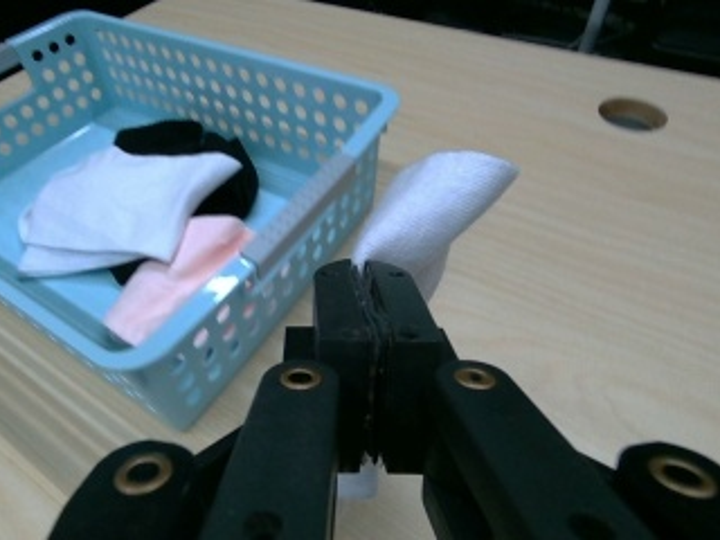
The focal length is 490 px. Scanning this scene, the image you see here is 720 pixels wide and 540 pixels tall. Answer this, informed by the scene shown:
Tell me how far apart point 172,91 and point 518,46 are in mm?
331

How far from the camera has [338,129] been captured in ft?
1.018

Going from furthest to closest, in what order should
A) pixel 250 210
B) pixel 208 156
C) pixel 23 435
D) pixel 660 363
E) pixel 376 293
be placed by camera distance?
pixel 250 210 > pixel 208 156 > pixel 660 363 > pixel 23 435 > pixel 376 293

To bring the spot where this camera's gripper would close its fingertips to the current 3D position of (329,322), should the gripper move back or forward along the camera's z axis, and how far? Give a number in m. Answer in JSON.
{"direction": "back", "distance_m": 0.028}

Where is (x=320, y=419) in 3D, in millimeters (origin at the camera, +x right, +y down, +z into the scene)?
(-5, 19, 63)

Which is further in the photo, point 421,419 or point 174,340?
point 174,340

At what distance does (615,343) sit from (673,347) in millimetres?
29

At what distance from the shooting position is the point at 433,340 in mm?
79

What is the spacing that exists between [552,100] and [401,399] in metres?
0.410

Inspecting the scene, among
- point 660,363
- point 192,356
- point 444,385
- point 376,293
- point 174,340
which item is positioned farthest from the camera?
point 660,363

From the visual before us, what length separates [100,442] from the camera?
0.748ft

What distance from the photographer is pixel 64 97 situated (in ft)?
1.236

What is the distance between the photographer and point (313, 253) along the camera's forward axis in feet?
0.896

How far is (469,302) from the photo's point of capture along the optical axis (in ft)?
0.939

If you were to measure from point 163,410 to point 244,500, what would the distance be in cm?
18.0

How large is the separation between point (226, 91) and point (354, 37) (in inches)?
8.87

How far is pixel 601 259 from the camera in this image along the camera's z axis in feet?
1.011

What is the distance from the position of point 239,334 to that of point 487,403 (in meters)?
0.184

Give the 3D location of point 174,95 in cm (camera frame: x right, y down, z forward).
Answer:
(-14.5, -13.7, 36.9)

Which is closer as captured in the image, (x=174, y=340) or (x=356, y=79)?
(x=174, y=340)

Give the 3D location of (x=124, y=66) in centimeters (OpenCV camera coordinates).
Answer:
(-19.1, -16.5, 37.8)

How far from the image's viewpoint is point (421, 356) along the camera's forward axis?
0.257 feet

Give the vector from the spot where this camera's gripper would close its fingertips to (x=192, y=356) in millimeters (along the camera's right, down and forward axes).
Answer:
(-70, 31, 91)

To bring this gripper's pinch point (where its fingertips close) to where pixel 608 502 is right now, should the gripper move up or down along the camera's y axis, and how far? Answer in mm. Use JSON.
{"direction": "down", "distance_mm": 17}

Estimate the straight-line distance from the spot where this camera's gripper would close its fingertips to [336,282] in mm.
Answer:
7

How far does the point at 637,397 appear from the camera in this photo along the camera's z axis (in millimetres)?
251
